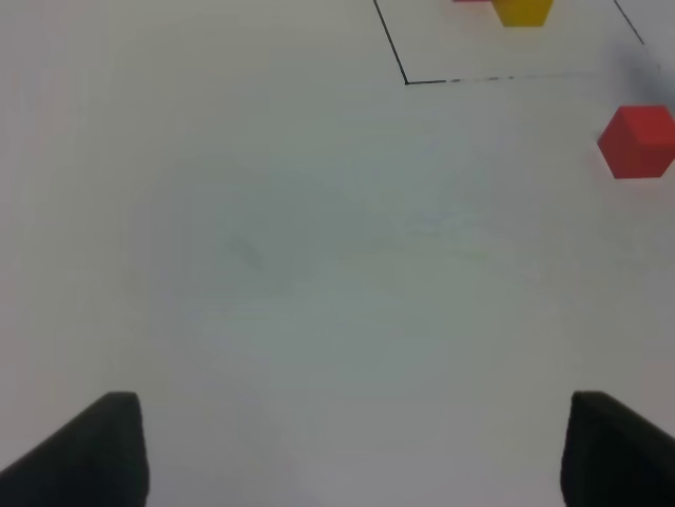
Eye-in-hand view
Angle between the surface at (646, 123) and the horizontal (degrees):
2°
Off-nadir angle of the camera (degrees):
35°
